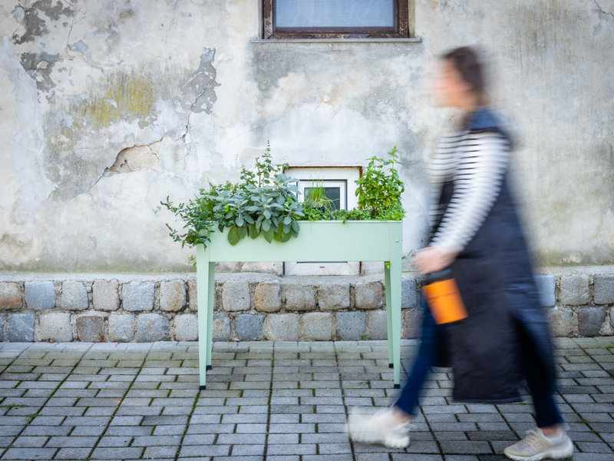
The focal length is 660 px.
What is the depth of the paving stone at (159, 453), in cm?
331.4
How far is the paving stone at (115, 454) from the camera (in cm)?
331.1
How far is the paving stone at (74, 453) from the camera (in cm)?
330.0
